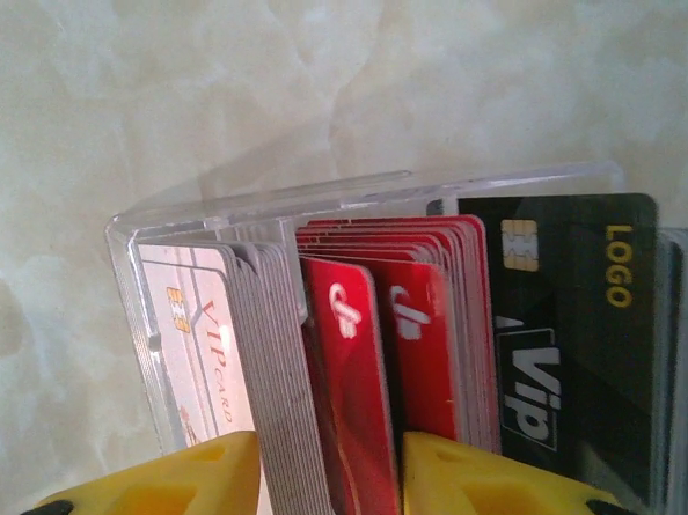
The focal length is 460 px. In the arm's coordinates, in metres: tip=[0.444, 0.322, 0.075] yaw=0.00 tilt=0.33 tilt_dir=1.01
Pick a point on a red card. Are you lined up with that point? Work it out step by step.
Red card: pixel (341, 288)
Spot straight below the gripper: (326, 438)
Gap right in the picture ≈ 0.002 m
Gap up in the picture ≈ 0.035 m
Picture right, in the arm's axes = (cos(yaw), sin(yaw)) = (cos(0.00), sin(0.00)) = (1.000, 0.000)
Picture up, in the arm's axes = (-sin(yaw), cos(yaw)) = (0.000, 1.000)
Move = gap right * picture right + gap up * picture up = 0.002 * (1.000, 0.000) + 0.035 * (0.000, 1.000) = (0.002, 0.035) m
New position = tip + move = (0.444, 0.322) + (0.002, 0.035) = (0.446, 0.357) m
Length of the move = sqrt(0.002^2 + 0.035^2) = 0.035 m
Lined up (within 0.02 m)? 0.035 >= 0.02, so no
